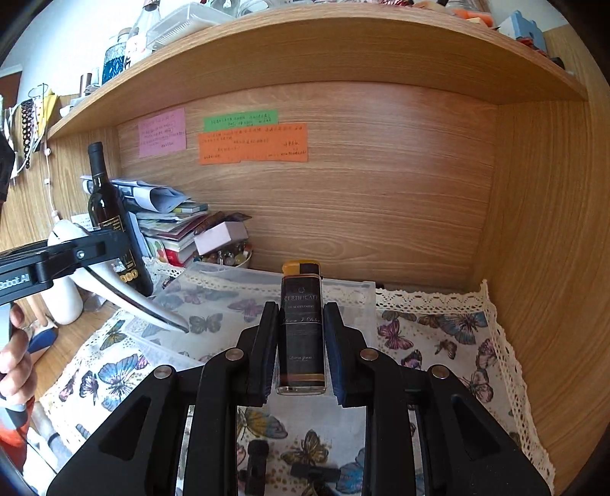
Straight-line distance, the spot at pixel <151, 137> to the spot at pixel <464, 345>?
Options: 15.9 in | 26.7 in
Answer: 26.7 in
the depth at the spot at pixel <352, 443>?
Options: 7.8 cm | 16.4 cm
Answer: 16.4 cm
